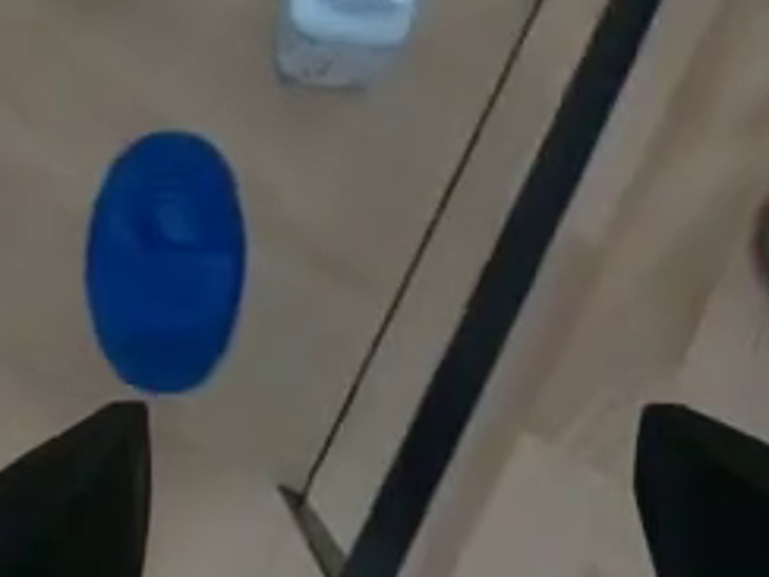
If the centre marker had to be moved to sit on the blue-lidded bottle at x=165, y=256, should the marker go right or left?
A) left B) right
A) left
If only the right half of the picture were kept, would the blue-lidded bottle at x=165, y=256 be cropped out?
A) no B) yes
B) yes
